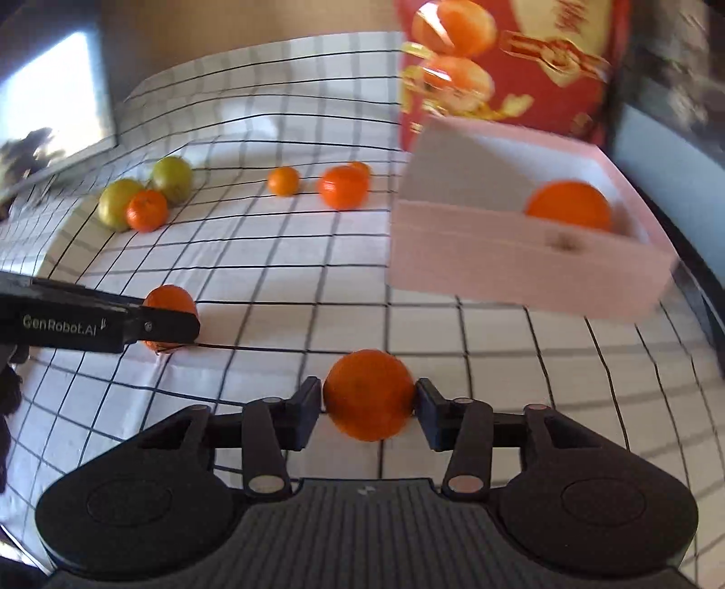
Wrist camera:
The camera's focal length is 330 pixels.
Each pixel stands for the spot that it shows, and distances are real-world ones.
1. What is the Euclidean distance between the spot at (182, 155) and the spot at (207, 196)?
roughly 3.9 inches
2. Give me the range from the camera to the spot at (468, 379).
roughly 7.1 inches
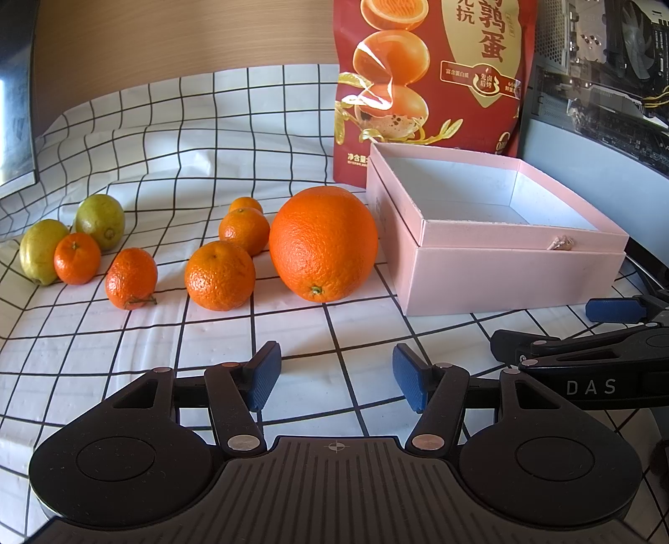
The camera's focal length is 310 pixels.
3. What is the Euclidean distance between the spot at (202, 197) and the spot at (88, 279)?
roughly 6.5 inches
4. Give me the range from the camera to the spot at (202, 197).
roughly 13.1 inches
